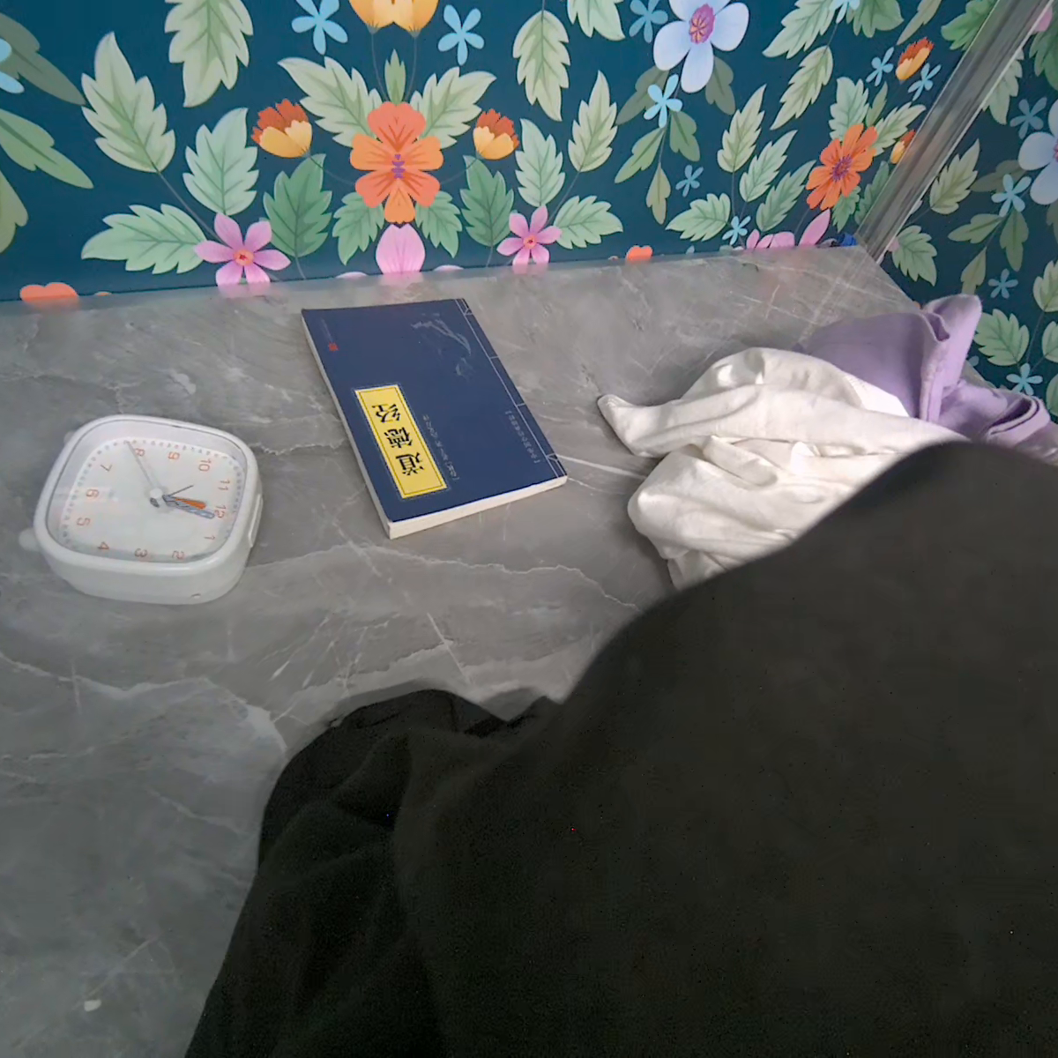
<question>is the blue book located at x=446, y=438 thinner than 77 mm across
Write 1 for yes and 0 for no.</question>
<answer>0</answer>
<question>what is distance of the cloth located at x=781, y=431 to the camera
Tell me briefly.</question>
<answer>The camera is separated from the cloth located at x=781, y=431 by 363 mm.</answer>
<question>depth from camera for the lavender garment located at x=905, y=350
Tell me briefly.</question>
<answer>The lavender garment located at x=905, y=350 is at a depth of 351 mm.</answer>
<question>How far into the scene is the blue book located at x=446, y=438, counting from the camera? Tell me briefly.</question>
<answer>The range from the camera to the blue book located at x=446, y=438 is 409 mm.</answer>
